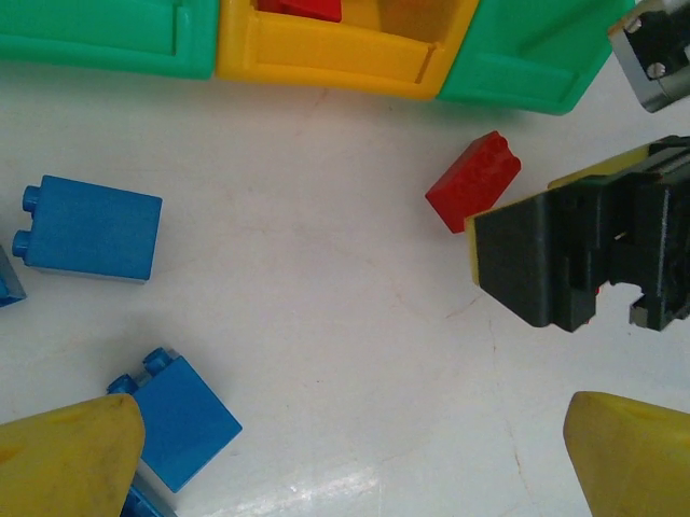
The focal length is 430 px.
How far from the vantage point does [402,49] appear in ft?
0.679

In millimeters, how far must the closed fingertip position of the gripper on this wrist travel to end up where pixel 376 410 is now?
144

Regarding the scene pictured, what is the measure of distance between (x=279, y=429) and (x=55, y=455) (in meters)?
0.144

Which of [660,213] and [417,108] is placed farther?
[417,108]

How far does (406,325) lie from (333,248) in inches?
2.48

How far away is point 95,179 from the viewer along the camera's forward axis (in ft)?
0.584

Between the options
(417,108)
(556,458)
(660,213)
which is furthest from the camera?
(556,458)

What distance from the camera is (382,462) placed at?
0.227 metres

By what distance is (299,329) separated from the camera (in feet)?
0.699

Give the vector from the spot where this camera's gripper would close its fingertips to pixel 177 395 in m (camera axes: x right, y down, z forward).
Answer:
(-0.064, 0.016, 0.062)

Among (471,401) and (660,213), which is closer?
(660,213)

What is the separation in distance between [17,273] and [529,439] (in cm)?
30.0

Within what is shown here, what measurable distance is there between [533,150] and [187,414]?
0.289m

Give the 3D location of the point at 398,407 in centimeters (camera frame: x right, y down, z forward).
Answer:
(2.9, 8.3, 23.5)

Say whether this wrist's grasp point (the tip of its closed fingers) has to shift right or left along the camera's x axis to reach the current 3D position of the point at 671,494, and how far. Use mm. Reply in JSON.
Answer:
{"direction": "right", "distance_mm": 49}

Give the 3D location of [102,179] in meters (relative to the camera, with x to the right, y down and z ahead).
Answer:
(-0.103, -0.034, 0.179)

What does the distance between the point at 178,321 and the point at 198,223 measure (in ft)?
0.149

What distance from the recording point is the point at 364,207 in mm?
240

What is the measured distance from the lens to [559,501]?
11.33 inches

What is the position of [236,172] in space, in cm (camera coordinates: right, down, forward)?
(-5.3, -4.2, 20.7)

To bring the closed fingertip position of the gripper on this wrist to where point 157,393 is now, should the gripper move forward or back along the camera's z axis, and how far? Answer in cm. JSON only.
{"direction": "forward", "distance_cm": 5.9}

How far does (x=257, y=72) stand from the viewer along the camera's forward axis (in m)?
0.182

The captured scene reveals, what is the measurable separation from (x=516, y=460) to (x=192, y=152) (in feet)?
0.880

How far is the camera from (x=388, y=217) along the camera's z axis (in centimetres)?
24.6

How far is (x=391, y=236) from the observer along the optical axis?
246mm

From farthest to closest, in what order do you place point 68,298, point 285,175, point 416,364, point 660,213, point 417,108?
1. point 417,108
2. point 416,364
3. point 285,175
4. point 68,298
5. point 660,213
